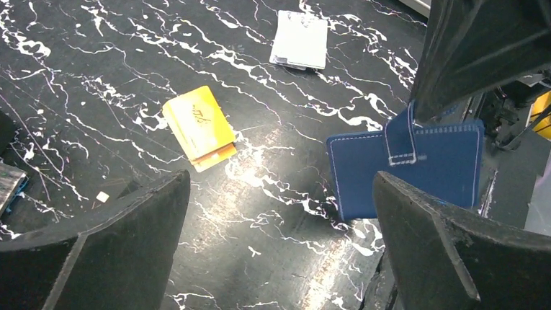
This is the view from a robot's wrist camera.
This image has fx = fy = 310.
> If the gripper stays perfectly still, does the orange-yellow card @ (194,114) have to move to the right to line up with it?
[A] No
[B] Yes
B
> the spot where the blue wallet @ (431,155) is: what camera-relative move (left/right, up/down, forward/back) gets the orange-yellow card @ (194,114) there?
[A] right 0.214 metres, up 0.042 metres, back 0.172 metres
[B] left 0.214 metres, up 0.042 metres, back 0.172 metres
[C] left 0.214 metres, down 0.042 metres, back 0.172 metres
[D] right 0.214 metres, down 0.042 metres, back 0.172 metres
D
